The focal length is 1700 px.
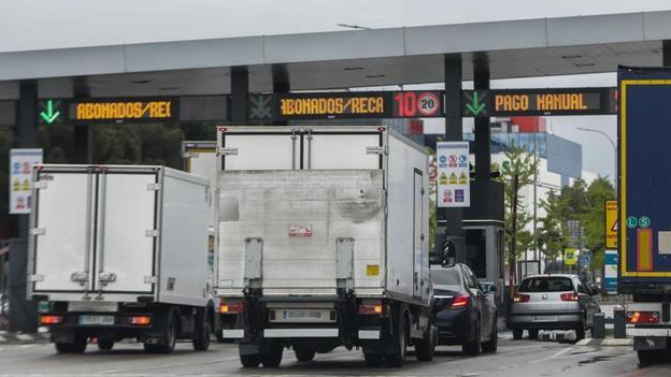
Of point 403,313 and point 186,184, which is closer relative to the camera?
point 403,313

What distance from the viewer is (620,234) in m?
21.7

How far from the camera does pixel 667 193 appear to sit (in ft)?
71.0

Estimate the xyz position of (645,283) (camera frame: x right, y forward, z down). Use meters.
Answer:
(3.99, 21.73, 1.22)

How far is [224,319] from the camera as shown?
22285 mm

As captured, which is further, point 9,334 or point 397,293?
point 9,334

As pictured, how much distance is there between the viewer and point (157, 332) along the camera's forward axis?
28.5 m

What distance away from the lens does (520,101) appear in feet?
122

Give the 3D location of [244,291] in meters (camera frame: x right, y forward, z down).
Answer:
(-1.16, 21.74, 1.32)

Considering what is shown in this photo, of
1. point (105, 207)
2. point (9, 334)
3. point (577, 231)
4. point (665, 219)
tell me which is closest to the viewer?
point (665, 219)

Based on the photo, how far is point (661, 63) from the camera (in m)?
41.3

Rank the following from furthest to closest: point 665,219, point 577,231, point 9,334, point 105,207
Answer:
1. point 577,231
2. point 9,334
3. point 105,207
4. point 665,219

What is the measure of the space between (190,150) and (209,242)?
5.47 m

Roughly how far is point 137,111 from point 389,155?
60.4 ft

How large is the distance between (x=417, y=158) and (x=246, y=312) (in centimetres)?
417

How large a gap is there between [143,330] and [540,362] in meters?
7.00

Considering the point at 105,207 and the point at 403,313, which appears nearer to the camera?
the point at 403,313

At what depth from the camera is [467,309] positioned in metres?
27.6

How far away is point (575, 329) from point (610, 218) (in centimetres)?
328

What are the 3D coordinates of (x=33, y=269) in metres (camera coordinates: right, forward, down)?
(-4.92, 27.73, 1.31)

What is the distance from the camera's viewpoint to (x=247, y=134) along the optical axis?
2225cm

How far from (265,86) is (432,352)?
21.0m

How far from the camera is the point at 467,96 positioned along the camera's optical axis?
38717 millimetres
